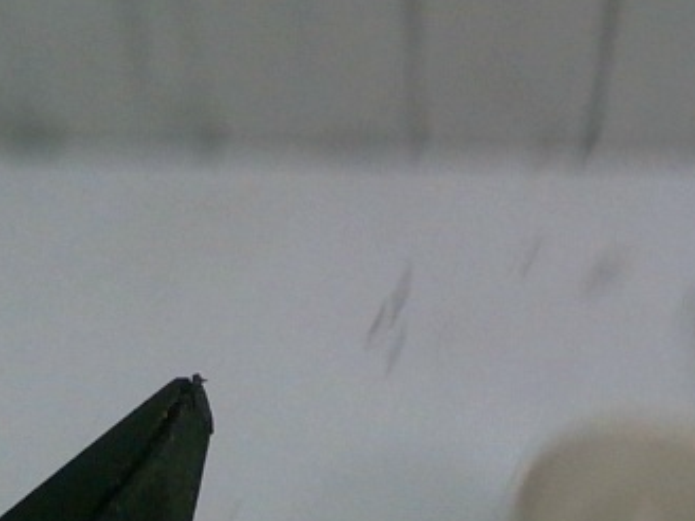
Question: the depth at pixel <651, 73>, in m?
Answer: 0.531 metres

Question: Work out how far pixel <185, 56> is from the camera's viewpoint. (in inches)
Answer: 22.6 inches

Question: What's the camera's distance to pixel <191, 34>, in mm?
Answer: 558 millimetres

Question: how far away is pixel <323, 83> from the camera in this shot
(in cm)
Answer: 57.3 centimetres

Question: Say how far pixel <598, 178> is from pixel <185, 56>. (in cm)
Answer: 28.7 centimetres

